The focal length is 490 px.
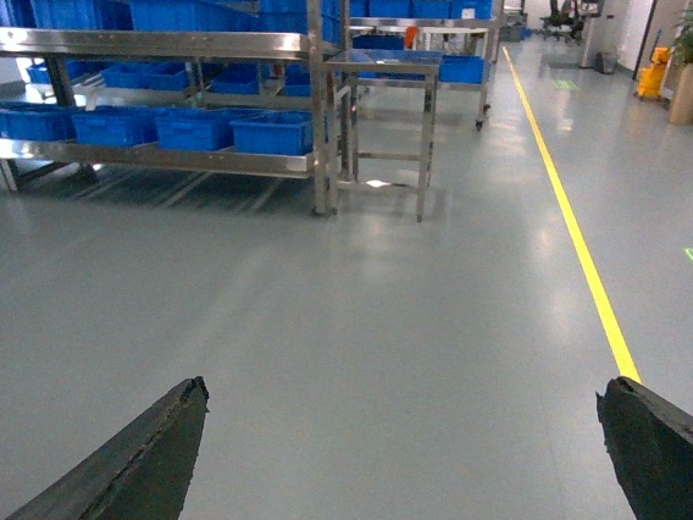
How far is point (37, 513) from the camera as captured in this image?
0.064m

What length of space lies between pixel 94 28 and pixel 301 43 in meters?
0.999

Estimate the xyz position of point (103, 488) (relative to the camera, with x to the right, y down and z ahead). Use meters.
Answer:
(-0.034, 0.032, 0.068)

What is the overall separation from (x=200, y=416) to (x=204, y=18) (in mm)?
2605

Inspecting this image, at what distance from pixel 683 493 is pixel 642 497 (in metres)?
0.010

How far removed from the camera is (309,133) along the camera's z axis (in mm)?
2550

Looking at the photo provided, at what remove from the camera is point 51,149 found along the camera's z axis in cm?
269.3

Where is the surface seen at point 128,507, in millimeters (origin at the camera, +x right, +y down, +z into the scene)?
(-32, 37, 71)

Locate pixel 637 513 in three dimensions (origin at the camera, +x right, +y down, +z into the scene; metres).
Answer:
(0.053, 0.047, 0.087)

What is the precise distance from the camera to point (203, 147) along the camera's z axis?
256.3 centimetres

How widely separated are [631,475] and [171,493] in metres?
0.083

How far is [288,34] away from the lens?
7.066ft

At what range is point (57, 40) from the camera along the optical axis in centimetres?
240.6

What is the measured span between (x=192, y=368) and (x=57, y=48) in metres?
1.820

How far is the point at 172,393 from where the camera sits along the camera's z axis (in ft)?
0.296

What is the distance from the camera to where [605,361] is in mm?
1612

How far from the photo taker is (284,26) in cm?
260.8
